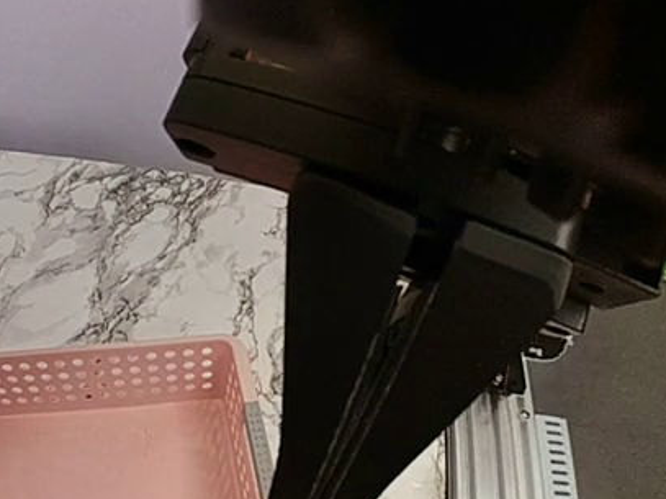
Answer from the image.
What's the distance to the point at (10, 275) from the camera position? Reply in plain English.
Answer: It's 529 mm away.
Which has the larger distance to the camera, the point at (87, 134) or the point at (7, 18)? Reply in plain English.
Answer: The point at (87, 134) is the farther one.
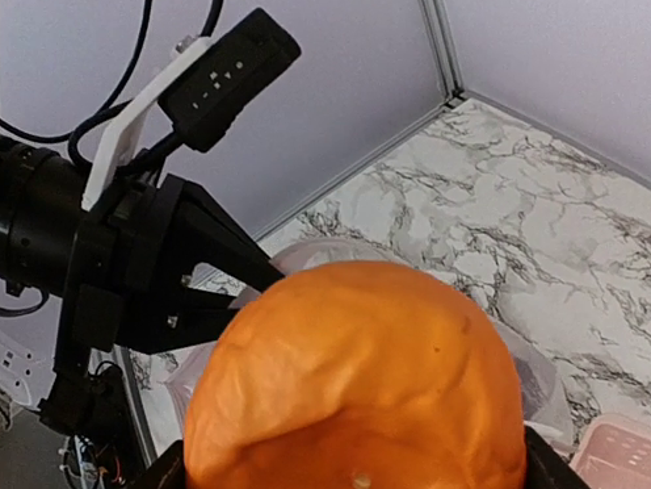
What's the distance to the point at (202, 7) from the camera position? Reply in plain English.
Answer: It's 532 mm away.
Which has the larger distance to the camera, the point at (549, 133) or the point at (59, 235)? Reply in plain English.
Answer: The point at (549, 133) is the farther one.
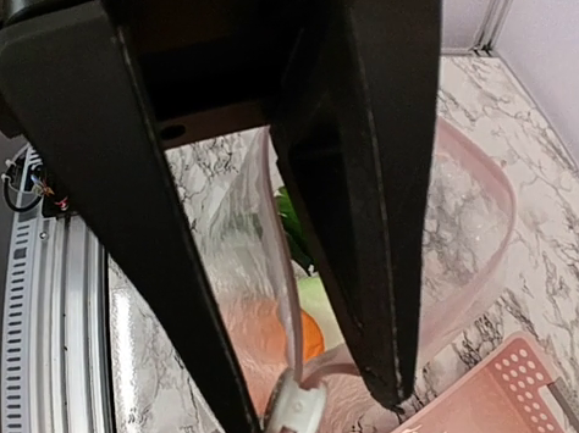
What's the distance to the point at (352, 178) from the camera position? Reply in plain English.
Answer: It's 70 mm away.
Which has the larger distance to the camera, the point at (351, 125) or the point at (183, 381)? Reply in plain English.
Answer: The point at (183, 381) is the farther one.
